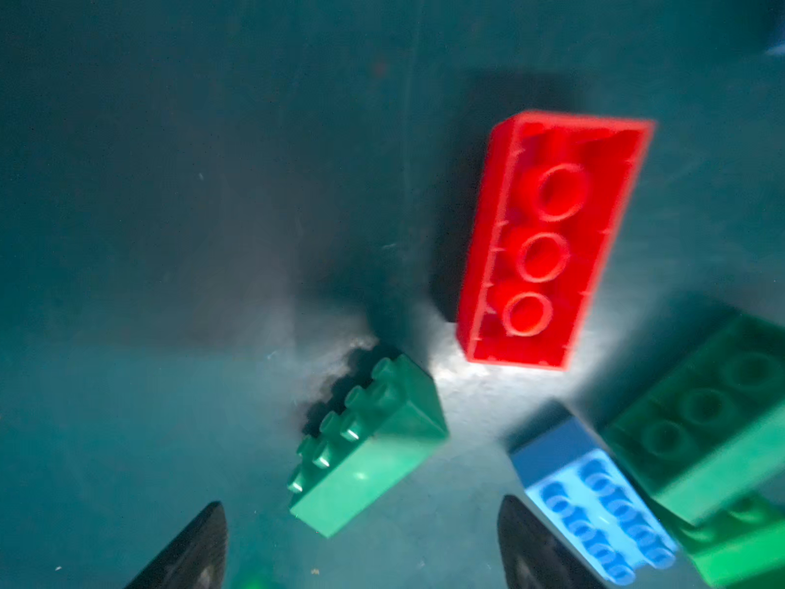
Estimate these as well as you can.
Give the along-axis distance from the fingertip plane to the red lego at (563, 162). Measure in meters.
0.032 m
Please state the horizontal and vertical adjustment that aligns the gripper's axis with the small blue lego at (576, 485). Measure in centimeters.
Right 8.7 cm, down 2.4 cm
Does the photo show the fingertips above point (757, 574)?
Yes
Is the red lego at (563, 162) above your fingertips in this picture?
Yes
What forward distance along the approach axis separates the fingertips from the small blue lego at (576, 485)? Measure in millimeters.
27 mm
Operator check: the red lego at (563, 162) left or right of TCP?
Right
